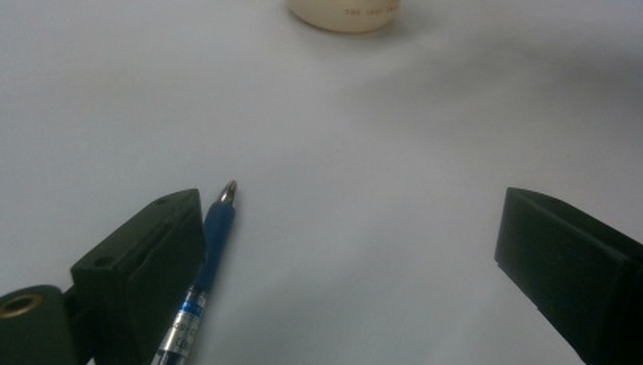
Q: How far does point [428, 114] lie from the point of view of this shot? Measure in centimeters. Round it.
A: About 23 cm.
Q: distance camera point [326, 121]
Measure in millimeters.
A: About 209 mm.
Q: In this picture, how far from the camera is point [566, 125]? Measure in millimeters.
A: About 238 mm.
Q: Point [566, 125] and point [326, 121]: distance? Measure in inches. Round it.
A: About 7 in.
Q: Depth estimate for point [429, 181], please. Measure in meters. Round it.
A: About 0.19 m.
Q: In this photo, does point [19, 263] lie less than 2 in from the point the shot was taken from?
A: No.
